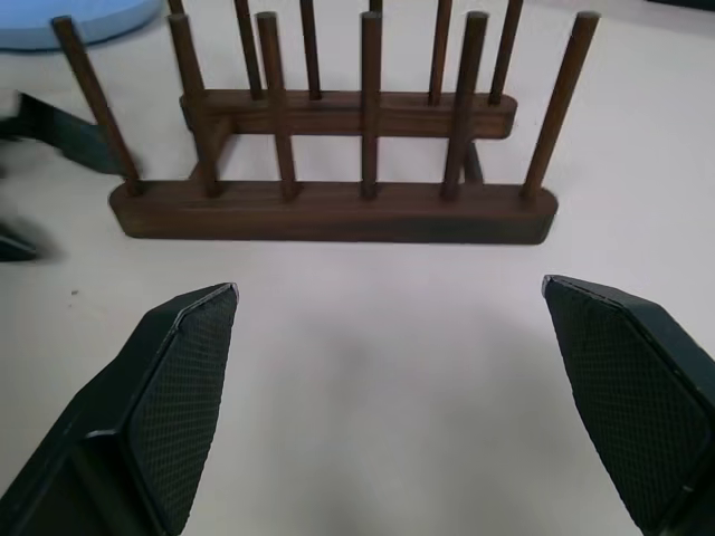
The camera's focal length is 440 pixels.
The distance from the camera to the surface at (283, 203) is 20 cm.
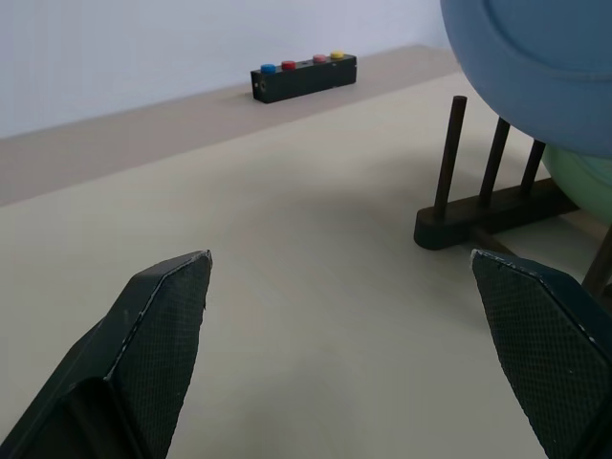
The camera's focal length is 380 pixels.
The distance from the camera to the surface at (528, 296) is 8 cm.
